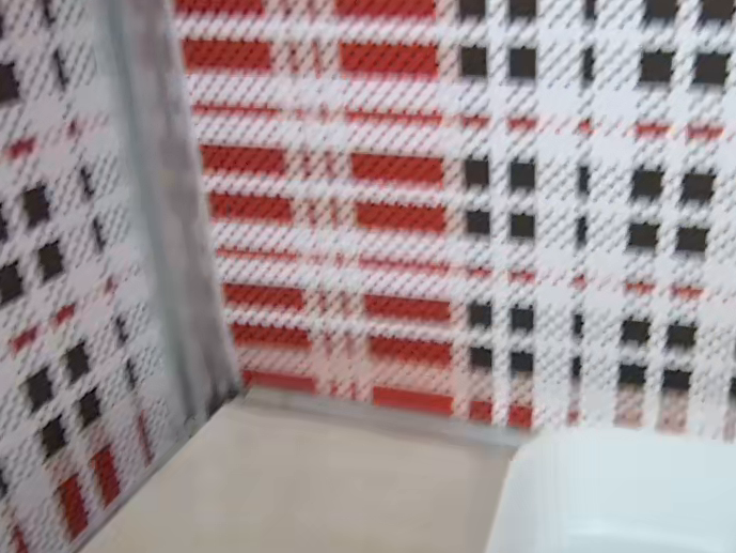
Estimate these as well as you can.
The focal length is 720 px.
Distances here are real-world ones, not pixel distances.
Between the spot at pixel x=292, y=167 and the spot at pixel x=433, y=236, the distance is 11 cm.
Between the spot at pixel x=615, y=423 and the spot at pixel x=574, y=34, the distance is 26 cm.
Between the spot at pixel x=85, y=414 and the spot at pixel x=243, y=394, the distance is 14 cm.
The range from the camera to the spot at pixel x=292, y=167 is 51 cm.
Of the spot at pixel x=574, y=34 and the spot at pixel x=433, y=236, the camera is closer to the spot at pixel x=574, y=34.
